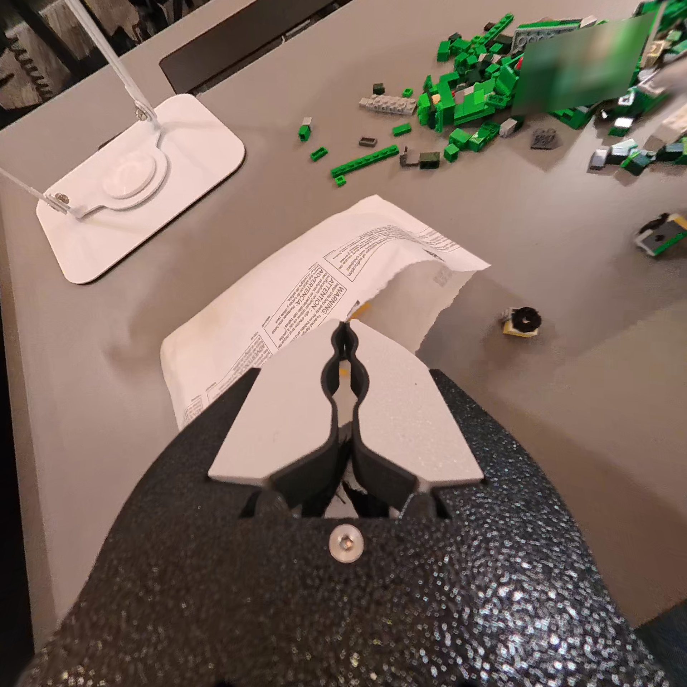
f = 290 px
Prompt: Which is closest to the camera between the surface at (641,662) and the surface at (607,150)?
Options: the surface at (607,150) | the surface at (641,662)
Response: the surface at (641,662)

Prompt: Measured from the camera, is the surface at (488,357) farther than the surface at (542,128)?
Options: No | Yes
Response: No

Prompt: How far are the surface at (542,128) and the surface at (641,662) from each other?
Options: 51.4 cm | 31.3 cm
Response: 31.3 cm

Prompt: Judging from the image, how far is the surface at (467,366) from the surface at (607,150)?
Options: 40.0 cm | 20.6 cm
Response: 20.6 cm

